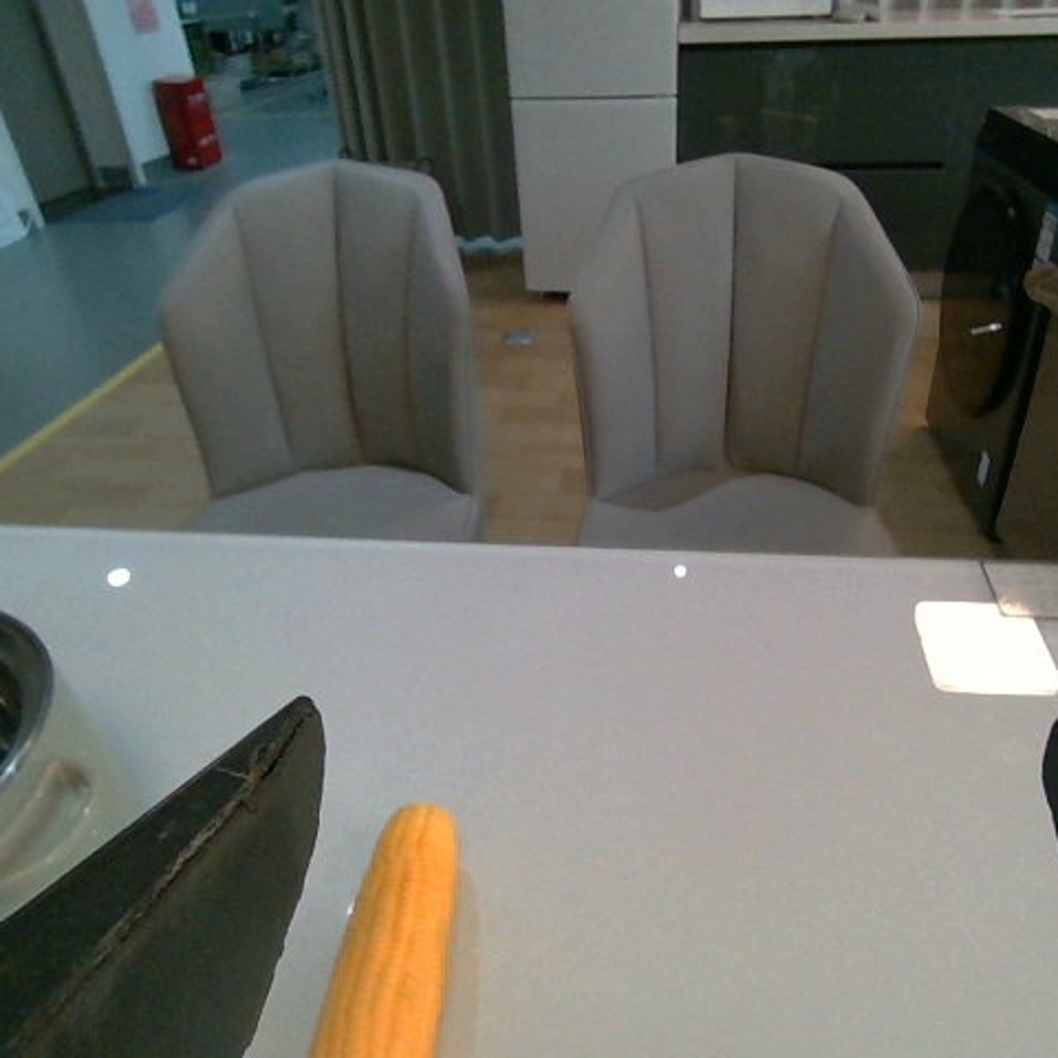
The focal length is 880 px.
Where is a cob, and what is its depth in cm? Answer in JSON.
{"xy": [382, 1003], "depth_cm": 37.9}
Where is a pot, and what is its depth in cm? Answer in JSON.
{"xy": [16, 787], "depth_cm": 37.4}
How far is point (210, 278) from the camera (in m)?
1.188
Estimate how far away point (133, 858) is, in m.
0.073
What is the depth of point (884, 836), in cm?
51.3
